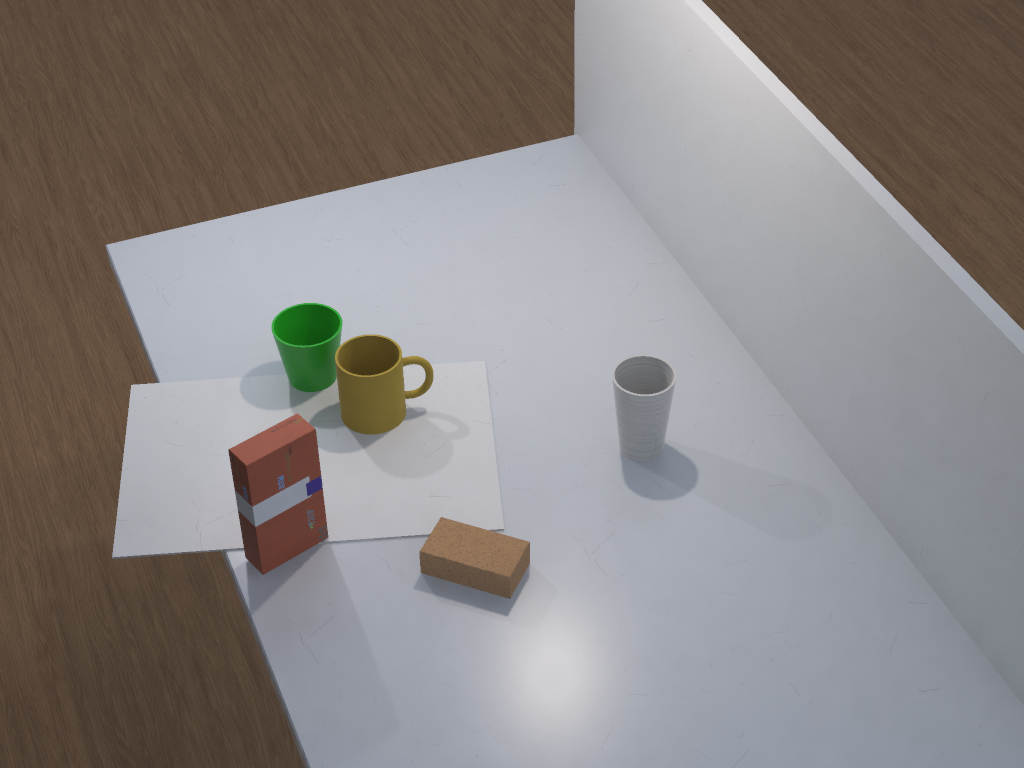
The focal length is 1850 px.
Figure out whether the spot at x=267, y=187 or the cup @ x=643, y=405 is nearer the camera.
[A] the cup @ x=643, y=405
[B] the spot at x=267, y=187
[A] the cup @ x=643, y=405

Work out how far the spot at x=486, y=587 is from the camera's viewpoint.
[A] 11ft
[B] 7ft
[C] 4ft
[D] 2ft
[B] 7ft

Find the distance between the box @ x=279, y=493 and the camera.
[A] 4ft
[B] 7ft
[C] 2ft
[D] 11ft
[B] 7ft

Range to the mug @ x=375, y=383?
[A] 7ft
[B] 72ft
[C] 16ft
[D] 33ft
[A] 7ft

What's the z-distance of the spot at x=355, y=426 from the camera?
[A] 7ft
[B] 11ft
[A] 7ft

Which is at less depth: the spot at x=885, y=294 or the spot at x=314, y=336?
[A] the spot at x=885, y=294
[B] the spot at x=314, y=336
[A] the spot at x=885, y=294

Distance of the spot at x=401, y=389 from the lens?
[A] 7ft
[B] 12ft
[A] 7ft

